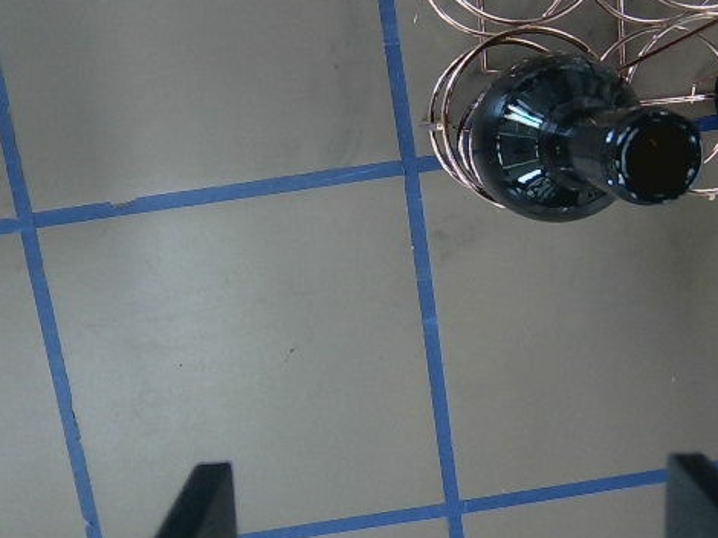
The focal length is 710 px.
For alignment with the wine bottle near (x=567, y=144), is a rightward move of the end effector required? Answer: Yes
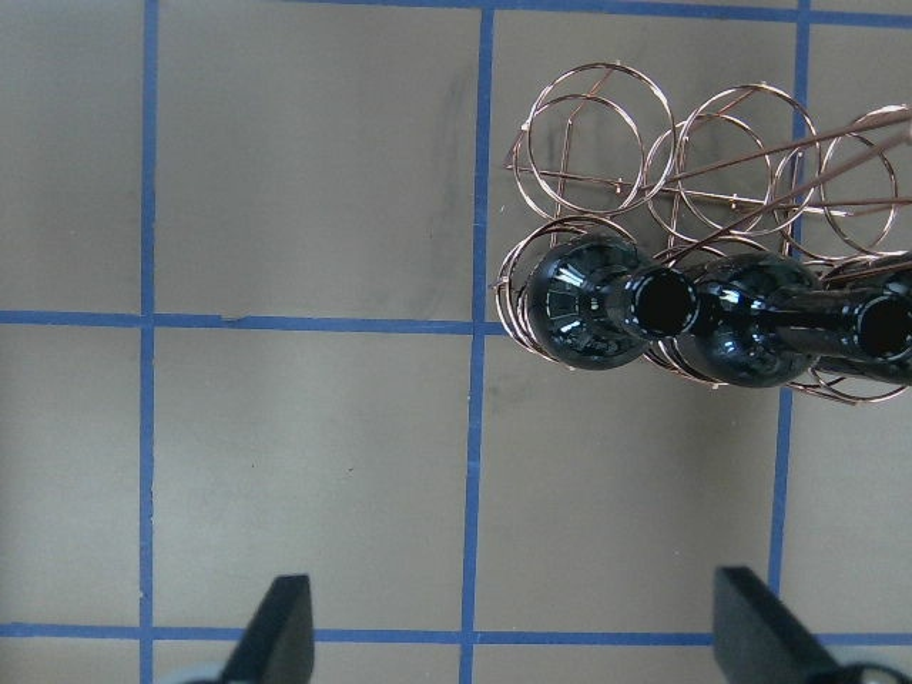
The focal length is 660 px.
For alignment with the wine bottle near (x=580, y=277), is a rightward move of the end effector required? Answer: Yes
